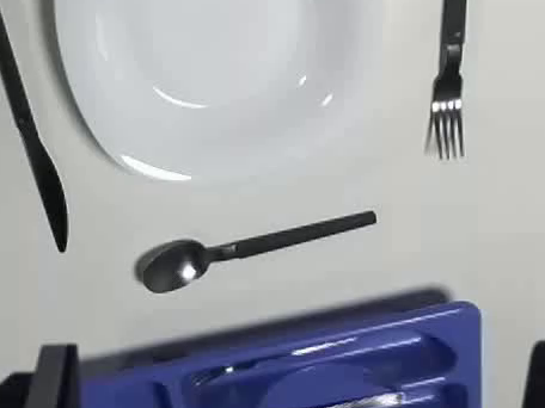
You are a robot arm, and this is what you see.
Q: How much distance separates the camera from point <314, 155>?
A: Approximately 642 mm
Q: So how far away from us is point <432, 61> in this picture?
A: Approximately 627 mm
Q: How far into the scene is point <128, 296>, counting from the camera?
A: Approximately 669 mm
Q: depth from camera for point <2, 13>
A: Approximately 555 mm
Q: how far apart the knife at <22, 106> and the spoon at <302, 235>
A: Approximately 242 mm
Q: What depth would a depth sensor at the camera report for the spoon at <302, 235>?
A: Approximately 668 mm
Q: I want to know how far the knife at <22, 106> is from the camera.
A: Approximately 583 mm
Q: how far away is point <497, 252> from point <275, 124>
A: Approximately 226 mm
